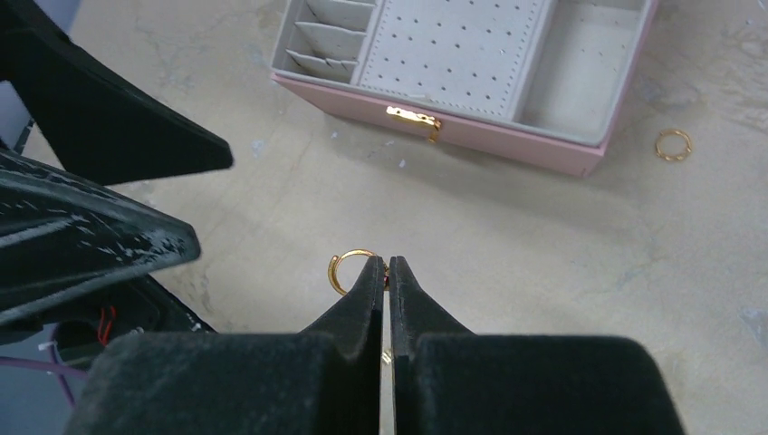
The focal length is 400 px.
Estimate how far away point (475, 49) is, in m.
0.24
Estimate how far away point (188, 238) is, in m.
0.13
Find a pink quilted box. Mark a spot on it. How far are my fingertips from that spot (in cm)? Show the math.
Where the fingertips would meet: at (387, 264), depth: about 15.0 cm
Pink quilted box: at (494, 76), depth: about 23.5 cm
Ahead = object depth - fingertip depth = 23.5 - 15.0 = 8.5 cm
Right of the fingertips: about 6.4 cm
Down from the fingertips: about -10.4 cm
Distance = sqrt(ahead^2 + right^2 + down^2) = sqrt(8.5^2 + 6.4^2 + (-10.4)^2) = 14.9 cm
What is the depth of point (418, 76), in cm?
25.2
